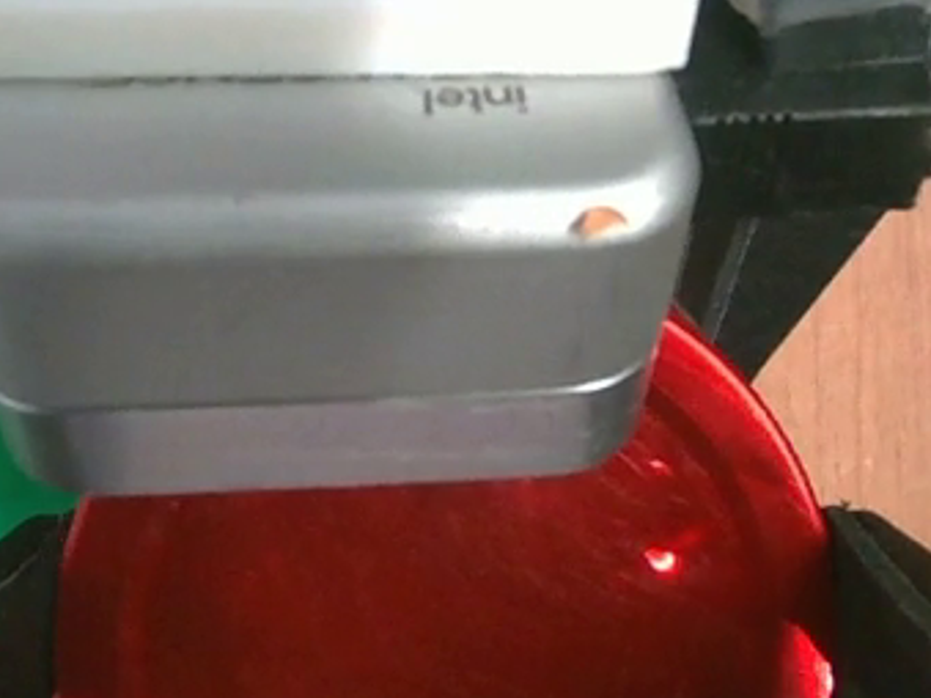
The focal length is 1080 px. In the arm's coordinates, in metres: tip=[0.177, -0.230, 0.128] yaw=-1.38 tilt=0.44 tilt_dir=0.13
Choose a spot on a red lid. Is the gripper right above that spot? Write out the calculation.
Red lid: at (553, 663)
Where the gripper would land: (456, 582)
Gap right in the image ≈ 0.008 m
Gap up in the image ≈ -0.002 m
Image right, in the arm's axes = (cos(yaw), sin(yaw)) = (cos(-1.38), sin(-1.38)) = (0.190, -0.982)
Image up, in the arm's axes = (-sin(yaw), cos(yaw)) = (0.982, 0.190)
Move = gap right × image right + gap up × image up = 0.008 × (0.190, -0.982) + (-0.002) × (0.982, 0.190) = (0.000, -0.008) m
Goal = tip + move = (0.177, -0.230) + (0.000, -0.008) = (0.177, -0.238) m
Distance to move = √(0.000² + (-0.008)²) = 0.008 m
Lined up (within 0.02 m)? 0.008 < 0.02, so yes
